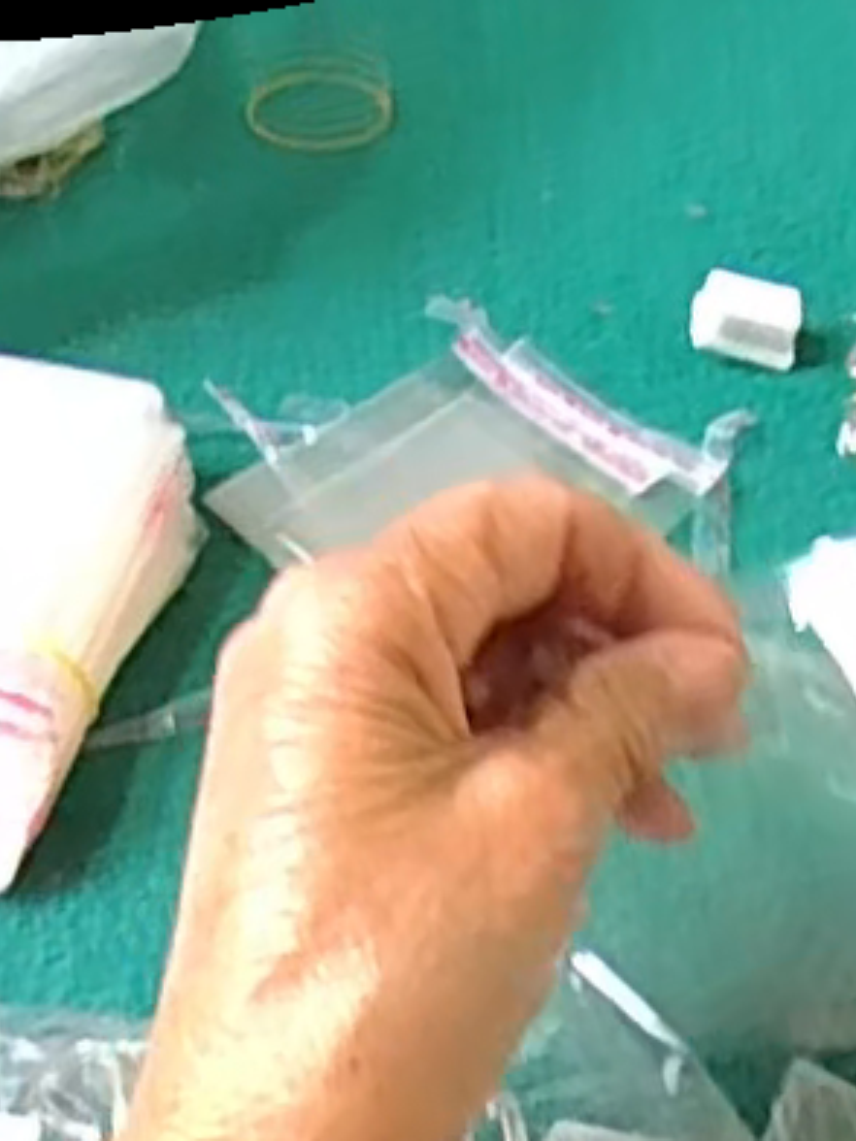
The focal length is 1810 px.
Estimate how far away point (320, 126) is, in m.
0.551
